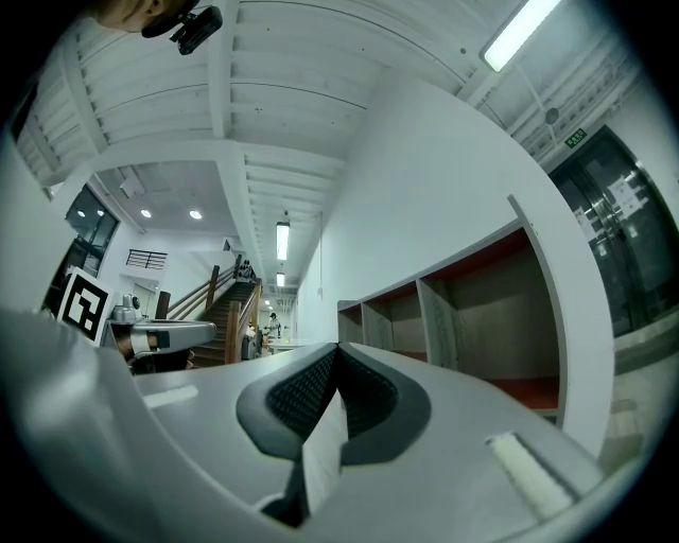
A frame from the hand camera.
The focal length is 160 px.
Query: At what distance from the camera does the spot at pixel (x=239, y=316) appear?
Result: Approximately 2.18 meters.
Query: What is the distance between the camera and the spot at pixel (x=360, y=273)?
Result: Maybe 0.97 meters.
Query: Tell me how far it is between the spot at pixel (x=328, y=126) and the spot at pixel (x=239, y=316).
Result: My estimate is 2.70 meters.
